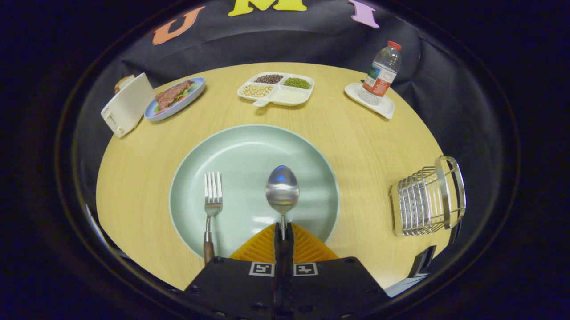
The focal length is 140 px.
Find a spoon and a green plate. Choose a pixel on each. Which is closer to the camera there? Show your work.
Spoon: at (282, 190), depth ≈ 15.4 cm
Green plate: at (311, 155), depth ≈ 17.6 cm
Depths: 15.4 < 17.6
Closer: spoon
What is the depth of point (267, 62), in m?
0.423
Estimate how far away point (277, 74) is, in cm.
32.0
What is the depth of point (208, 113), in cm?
24.3
